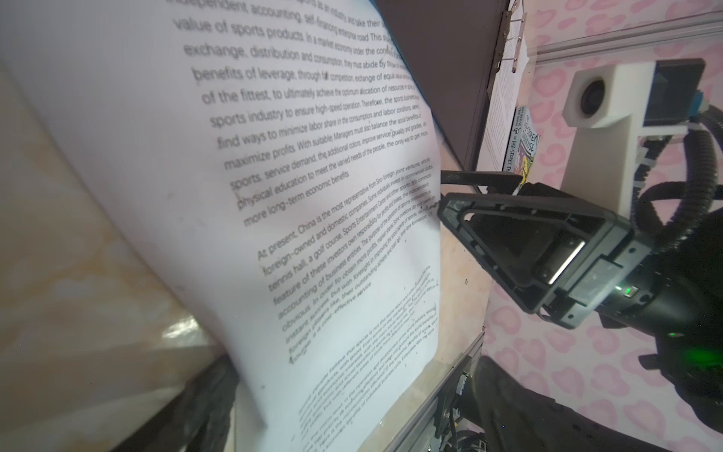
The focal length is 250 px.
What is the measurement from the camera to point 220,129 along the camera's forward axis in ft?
0.261

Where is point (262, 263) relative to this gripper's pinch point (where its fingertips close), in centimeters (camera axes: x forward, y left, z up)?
(0.3, 3.4, 3.7)

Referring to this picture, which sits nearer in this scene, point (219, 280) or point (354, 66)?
point (219, 280)

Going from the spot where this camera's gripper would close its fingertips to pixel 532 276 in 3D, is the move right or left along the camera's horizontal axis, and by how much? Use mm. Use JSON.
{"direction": "right", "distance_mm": 105}

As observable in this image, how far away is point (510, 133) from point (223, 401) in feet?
2.032

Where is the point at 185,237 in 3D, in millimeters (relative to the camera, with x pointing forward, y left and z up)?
(76, 50, -3)

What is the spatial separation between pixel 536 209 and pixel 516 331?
2.301 ft

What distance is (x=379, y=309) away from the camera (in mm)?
170

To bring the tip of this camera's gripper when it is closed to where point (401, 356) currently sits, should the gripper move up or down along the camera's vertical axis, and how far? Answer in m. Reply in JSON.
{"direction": "down", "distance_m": 0.051}

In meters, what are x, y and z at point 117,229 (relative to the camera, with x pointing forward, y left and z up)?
(0.065, 0.060, -0.001)

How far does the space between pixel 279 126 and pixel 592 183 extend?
0.630ft

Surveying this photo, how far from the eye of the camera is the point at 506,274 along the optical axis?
152 millimetres

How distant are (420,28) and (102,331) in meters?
0.205

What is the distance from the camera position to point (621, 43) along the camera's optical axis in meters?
0.602

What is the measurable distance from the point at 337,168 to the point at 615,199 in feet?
0.529

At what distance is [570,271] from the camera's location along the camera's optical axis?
5.44 inches

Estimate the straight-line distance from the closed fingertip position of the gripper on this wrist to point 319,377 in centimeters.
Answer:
4.9

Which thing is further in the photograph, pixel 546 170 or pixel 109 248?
pixel 546 170

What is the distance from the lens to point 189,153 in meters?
0.074

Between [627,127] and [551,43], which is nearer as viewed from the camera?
[627,127]

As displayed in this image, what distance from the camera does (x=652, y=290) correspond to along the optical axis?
165 millimetres

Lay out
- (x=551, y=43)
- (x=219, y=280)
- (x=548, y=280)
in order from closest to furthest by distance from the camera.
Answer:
(x=219, y=280), (x=548, y=280), (x=551, y=43)

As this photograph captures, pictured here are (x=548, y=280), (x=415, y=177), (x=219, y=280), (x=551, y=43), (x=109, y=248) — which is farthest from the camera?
(x=551, y=43)

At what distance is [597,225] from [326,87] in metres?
0.149

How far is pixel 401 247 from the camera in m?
0.185

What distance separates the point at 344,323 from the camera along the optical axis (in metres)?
0.144

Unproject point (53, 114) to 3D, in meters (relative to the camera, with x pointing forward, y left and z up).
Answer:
(0.053, 0.063, 0.022)
